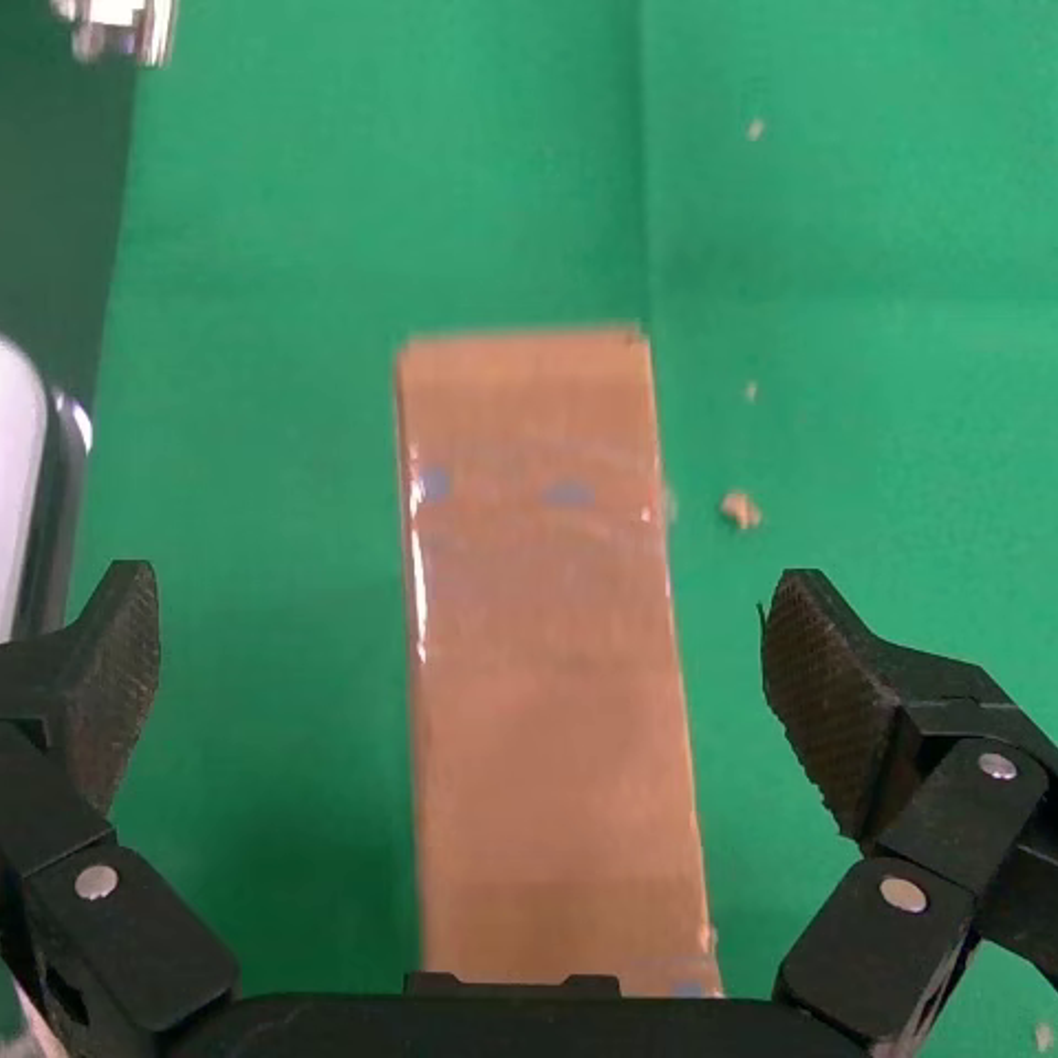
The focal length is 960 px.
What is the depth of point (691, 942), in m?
0.165
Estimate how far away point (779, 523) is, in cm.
42.3
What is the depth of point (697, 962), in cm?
16.4
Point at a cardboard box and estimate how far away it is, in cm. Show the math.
Location: (560, 869)
Edge pixels: (411, 677), (677, 658)
Size in the image = √((677 - 411)² + (677 - 658)²) = 267 px
Real size ≈ 4.9 cm
Depth = focal length × real size / size in the image = 960 × 4.9 / 267 = 17.6 cm
